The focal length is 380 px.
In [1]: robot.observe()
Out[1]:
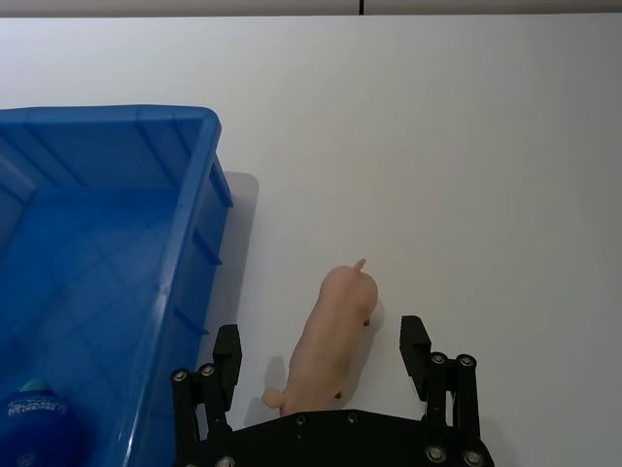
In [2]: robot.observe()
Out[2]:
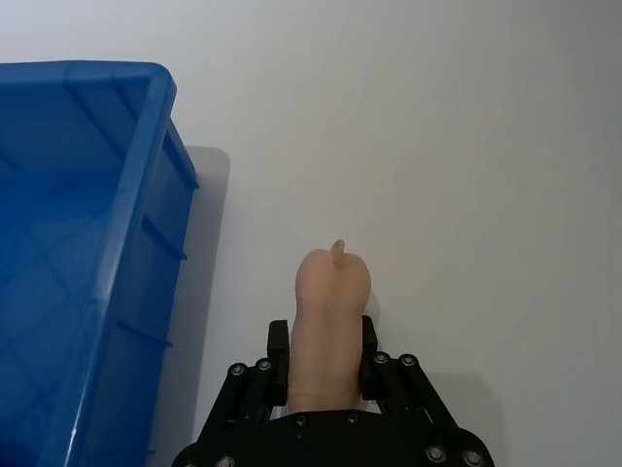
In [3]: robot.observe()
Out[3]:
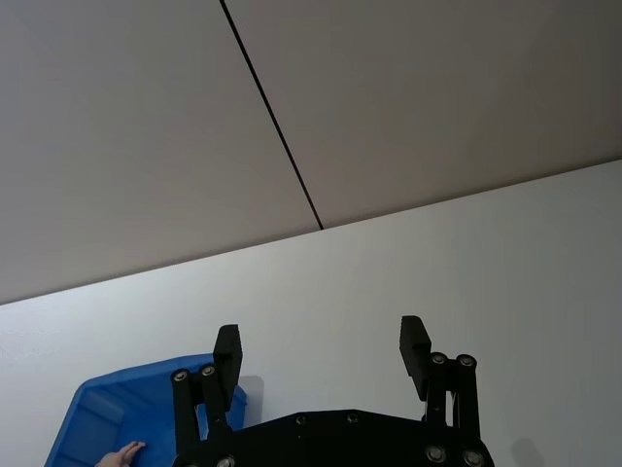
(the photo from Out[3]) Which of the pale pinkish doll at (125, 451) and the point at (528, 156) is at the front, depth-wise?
The pale pinkish doll at (125, 451)

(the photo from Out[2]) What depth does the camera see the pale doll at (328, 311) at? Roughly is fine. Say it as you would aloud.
Sixteen centimetres

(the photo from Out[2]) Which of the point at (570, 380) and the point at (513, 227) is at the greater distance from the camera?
The point at (513, 227)

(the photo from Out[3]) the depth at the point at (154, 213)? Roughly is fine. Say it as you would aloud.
Fifty-seven centimetres

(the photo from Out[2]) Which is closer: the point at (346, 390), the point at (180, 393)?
The point at (346, 390)

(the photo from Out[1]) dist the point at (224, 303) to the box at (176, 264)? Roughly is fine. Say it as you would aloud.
Seven centimetres

